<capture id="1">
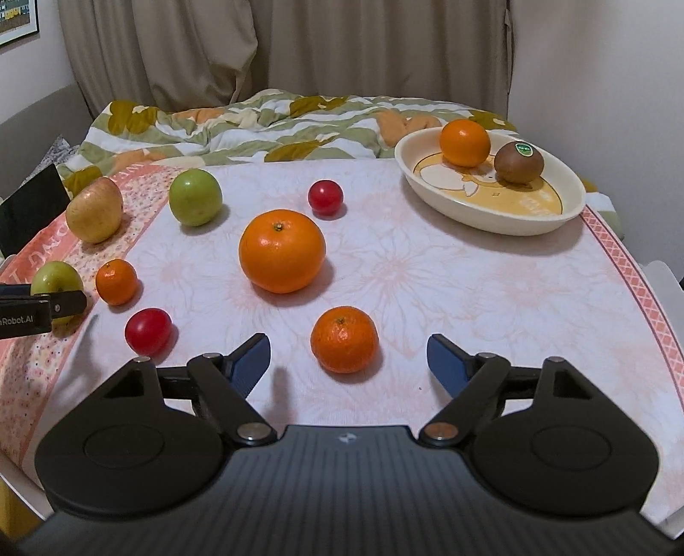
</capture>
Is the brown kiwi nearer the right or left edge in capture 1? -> right
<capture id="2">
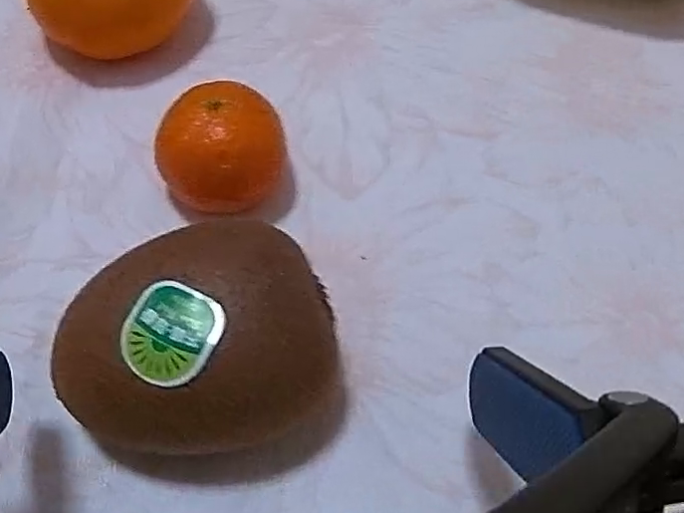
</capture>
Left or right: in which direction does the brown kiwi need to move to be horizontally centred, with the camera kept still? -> right
